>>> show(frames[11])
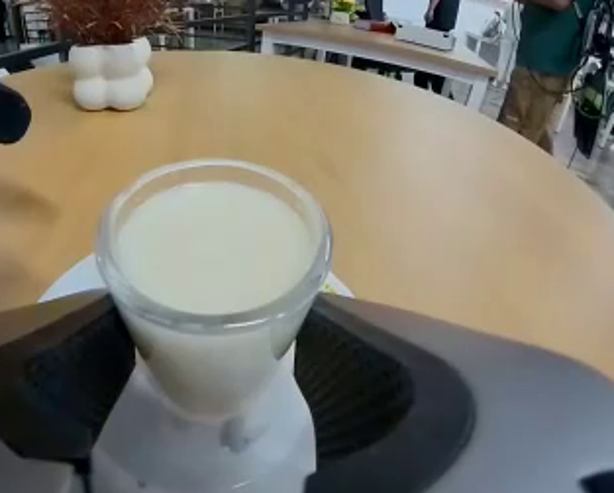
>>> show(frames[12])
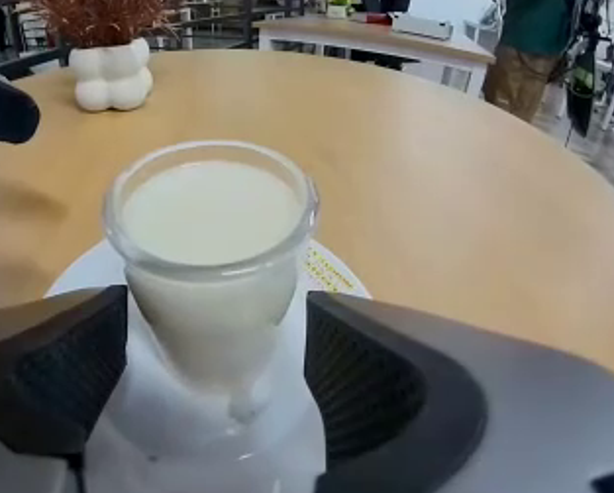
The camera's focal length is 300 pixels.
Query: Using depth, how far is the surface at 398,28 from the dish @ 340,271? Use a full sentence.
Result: The Euclidean distance from the surface at 398,28 to the dish @ 340,271 measures 145.3 centimetres.
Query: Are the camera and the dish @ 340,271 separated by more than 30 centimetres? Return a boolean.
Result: False
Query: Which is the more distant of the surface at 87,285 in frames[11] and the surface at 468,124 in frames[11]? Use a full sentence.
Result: Of the surface at 87,285 in frames[11] and the surface at 468,124 in frames[11], the one with the larger depth is the surface at 468,124 in frames[11].
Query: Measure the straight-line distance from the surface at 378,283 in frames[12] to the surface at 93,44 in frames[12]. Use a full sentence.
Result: The distance separating the surface at 378,283 in frames[12] and the surface at 93,44 in frames[12] is roughly 35.6 centimetres.
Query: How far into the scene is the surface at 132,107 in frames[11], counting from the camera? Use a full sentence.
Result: The estimated depth of the surface at 132,107 in frames[11] from the camera is 27.9 centimetres.
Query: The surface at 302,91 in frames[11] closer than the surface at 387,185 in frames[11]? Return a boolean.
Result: False
